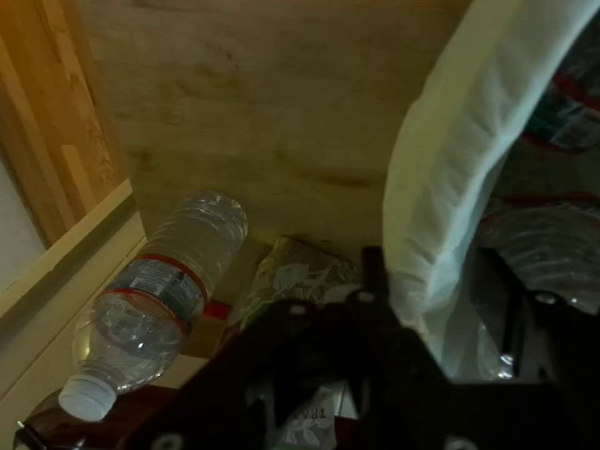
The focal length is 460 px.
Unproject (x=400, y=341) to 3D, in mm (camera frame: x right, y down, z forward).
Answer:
(22, 25, 98)

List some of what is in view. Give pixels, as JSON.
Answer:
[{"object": "clear bottle", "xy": [555, 246]}]

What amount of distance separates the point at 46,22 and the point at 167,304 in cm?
137.7

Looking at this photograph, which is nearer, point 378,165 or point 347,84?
point 347,84

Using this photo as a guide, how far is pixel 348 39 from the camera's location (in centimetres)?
30.8

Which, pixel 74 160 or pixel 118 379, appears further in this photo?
pixel 74 160

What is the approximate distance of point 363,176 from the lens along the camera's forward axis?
365 mm

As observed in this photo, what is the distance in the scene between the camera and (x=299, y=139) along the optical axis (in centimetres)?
36.1

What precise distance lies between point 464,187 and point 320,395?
0.22 m

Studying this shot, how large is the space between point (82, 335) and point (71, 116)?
4.720 ft

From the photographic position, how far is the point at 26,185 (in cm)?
176.7

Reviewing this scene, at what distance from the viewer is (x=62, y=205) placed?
1.79m

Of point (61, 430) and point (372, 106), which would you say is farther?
point (61, 430)

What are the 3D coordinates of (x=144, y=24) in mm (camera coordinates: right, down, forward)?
(-109, -143, 338)

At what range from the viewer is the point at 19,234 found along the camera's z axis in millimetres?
1801

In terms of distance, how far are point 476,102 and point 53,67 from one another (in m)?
1.60

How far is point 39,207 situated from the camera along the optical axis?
1.82 metres

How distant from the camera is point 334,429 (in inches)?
11.71
